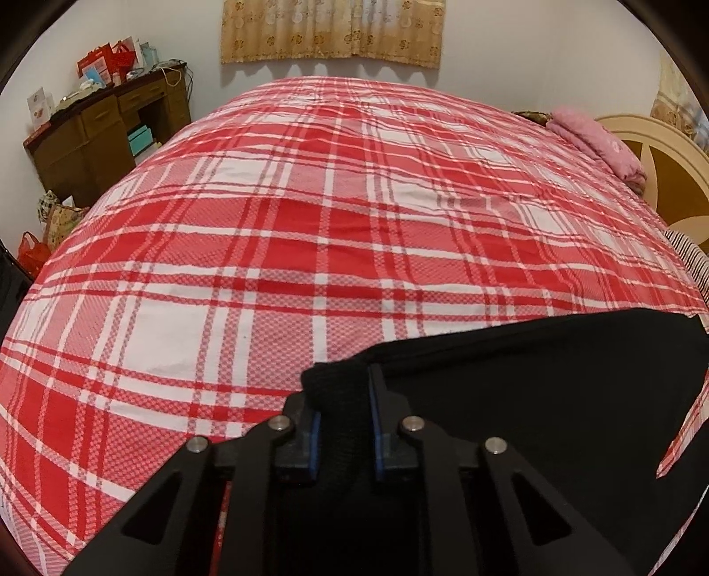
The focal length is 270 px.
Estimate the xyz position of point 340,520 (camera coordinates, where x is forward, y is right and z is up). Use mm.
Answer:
(68, -2, -72)

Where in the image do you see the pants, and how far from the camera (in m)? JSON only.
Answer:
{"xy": [532, 399], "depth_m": 0.099}

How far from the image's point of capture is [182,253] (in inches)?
5.52

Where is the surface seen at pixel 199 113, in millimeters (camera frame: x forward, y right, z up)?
(1476, -1129, 1449)

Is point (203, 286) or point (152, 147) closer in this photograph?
point (203, 286)

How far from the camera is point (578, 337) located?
12.4 cm

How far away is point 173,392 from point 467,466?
11.4 centimetres

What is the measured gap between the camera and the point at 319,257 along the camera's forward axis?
0.520 ft

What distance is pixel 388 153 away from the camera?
0.28m

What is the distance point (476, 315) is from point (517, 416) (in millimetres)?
69

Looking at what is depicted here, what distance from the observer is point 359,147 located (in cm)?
27.1

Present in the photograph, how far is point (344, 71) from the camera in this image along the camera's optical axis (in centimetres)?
136.3

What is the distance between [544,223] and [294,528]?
33.3 cm

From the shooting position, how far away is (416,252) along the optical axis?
0.18 meters

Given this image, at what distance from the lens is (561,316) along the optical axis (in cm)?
13.7

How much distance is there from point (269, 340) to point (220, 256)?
6.3 centimetres

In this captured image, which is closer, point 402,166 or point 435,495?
point 435,495

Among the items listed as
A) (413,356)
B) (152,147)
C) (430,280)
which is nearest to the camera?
(413,356)
